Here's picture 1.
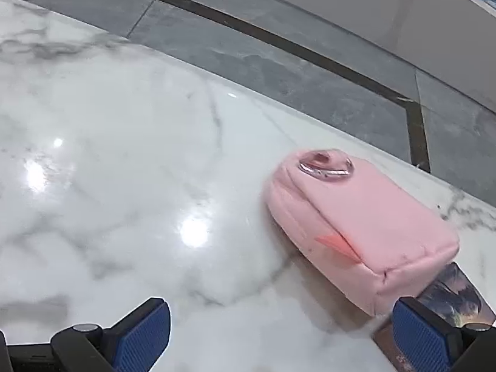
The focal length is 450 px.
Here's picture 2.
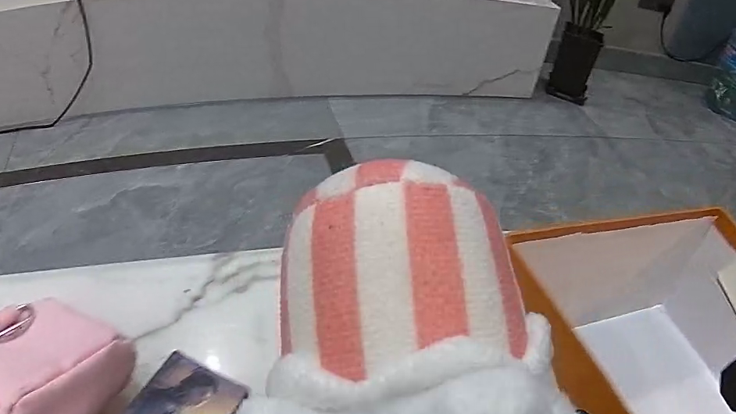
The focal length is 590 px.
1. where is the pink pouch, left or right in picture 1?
Right
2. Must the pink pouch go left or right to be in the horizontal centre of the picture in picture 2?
Right
